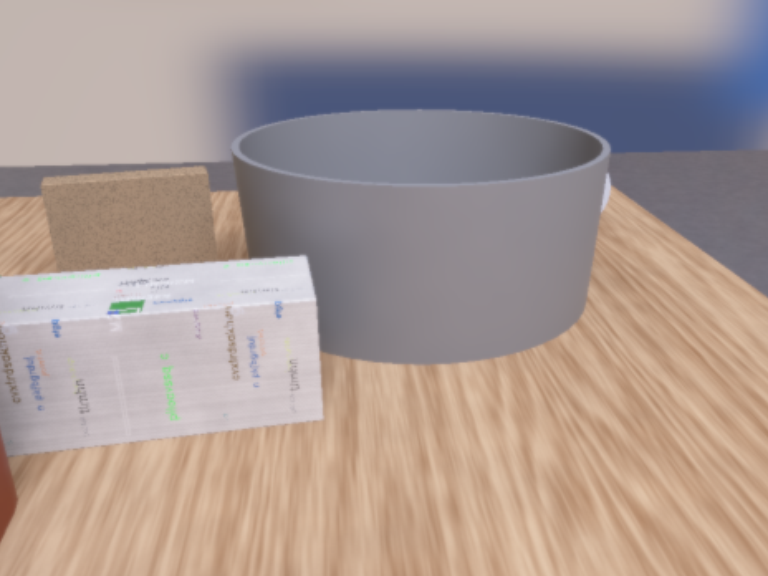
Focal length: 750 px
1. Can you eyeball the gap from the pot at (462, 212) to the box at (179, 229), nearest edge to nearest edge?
3.2 centimeters.
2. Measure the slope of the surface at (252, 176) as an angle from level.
87°.
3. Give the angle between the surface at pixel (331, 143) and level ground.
87°.
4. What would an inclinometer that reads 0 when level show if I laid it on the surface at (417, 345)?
86°.
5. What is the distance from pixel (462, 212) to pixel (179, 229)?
24.4 centimeters.
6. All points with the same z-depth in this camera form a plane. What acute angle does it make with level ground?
68°.
